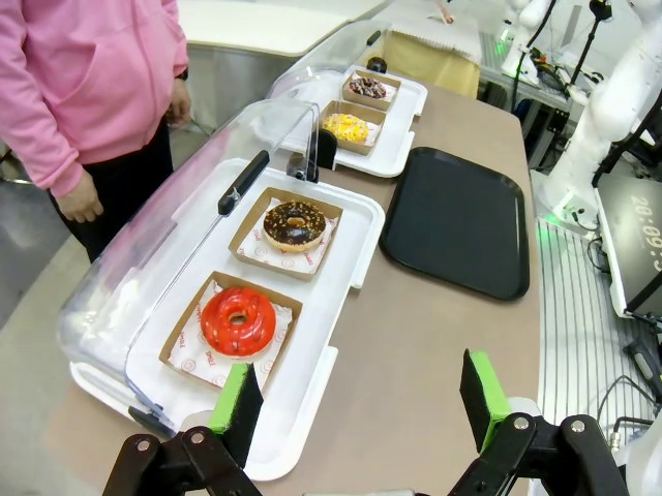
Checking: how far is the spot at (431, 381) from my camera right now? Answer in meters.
0.455
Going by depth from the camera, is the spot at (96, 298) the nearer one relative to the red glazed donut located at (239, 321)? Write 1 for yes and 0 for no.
1
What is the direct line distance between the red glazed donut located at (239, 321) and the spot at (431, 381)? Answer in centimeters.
25.6
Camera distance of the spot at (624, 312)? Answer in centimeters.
67.6
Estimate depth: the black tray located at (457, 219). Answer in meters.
0.659
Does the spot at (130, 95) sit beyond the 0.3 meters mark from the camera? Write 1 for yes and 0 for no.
1
